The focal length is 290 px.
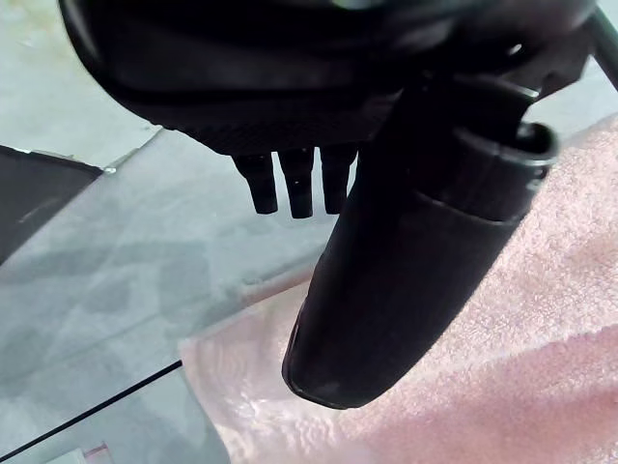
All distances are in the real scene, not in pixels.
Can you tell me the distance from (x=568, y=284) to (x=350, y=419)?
145mm

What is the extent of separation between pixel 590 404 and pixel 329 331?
0.177 m

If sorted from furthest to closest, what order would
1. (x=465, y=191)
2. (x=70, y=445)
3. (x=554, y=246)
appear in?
(x=70, y=445) → (x=554, y=246) → (x=465, y=191)

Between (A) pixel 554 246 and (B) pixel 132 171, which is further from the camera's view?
(B) pixel 132 171

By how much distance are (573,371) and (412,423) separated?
0.297 feet

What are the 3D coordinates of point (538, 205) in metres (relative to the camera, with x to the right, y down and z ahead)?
(0.113, -0.021, 0.155)

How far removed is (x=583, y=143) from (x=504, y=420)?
156 millimetres

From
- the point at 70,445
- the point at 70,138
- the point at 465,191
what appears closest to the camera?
the point at 465,191

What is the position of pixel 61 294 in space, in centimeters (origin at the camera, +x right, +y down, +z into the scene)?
(-28.2, 5.2, 31.4)

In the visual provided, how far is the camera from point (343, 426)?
0.611 feet

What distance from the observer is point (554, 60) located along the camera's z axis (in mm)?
44

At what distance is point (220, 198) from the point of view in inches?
10.43

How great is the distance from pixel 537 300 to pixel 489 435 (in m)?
0.081

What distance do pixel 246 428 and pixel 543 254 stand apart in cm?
20.8

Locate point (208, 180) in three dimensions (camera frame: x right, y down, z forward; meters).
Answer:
(-0.105, -0.060, 0.268)

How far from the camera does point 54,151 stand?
0.263 meters

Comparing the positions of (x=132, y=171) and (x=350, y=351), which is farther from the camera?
(x=132, y=171)

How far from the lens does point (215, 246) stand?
0.877 ft

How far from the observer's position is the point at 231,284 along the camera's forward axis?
0.264 metres

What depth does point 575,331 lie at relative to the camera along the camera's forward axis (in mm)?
146

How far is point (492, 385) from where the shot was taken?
0.162 metres

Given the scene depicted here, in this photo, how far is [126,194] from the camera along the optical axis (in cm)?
28.9

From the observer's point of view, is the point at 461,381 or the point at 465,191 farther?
the point at 461,381
